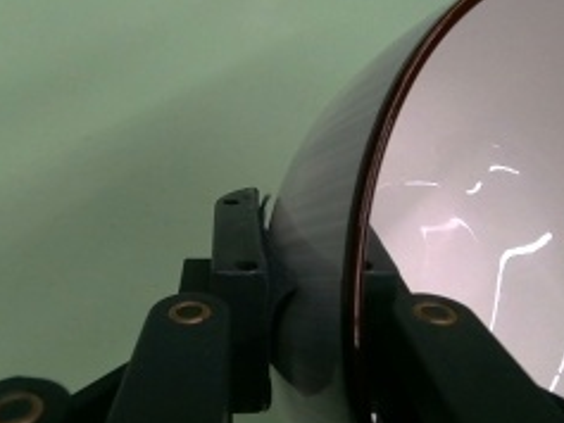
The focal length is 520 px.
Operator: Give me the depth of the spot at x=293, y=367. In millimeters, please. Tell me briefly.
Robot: It's 86 millimetres away.
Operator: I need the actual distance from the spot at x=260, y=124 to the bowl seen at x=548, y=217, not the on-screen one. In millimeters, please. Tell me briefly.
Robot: approx 105 millimetres
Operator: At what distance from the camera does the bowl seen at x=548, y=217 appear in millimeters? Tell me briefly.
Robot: Close to 174 millimetres.
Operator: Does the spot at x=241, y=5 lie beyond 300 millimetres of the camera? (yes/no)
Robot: No
